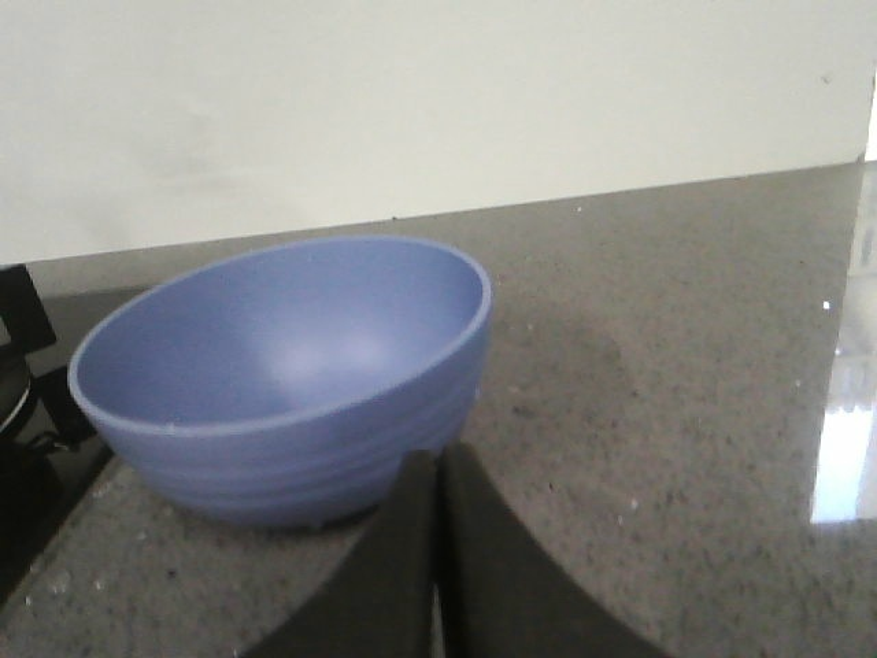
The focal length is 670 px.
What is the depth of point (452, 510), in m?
0.090
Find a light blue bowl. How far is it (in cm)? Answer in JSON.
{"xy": [266, 387], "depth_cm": 30.4}
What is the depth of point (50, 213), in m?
0.567
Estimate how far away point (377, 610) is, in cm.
6.8
